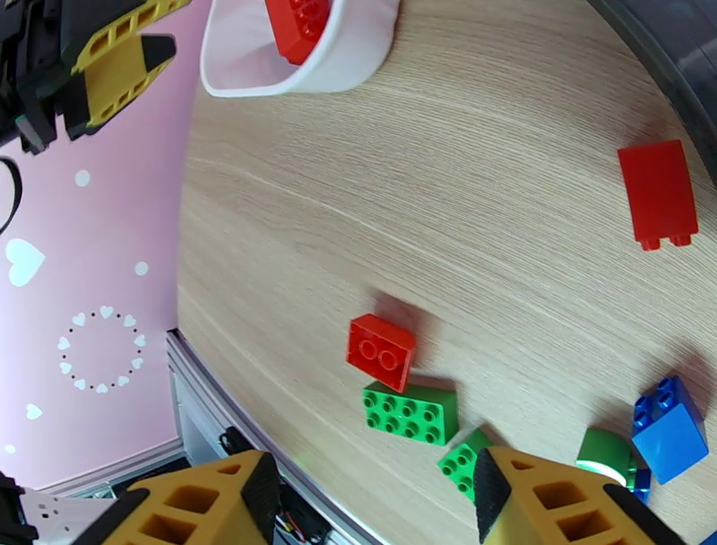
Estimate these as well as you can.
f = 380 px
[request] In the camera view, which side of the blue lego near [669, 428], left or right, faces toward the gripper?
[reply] left
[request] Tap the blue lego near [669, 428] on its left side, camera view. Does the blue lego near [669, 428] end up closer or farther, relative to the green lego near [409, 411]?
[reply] farther
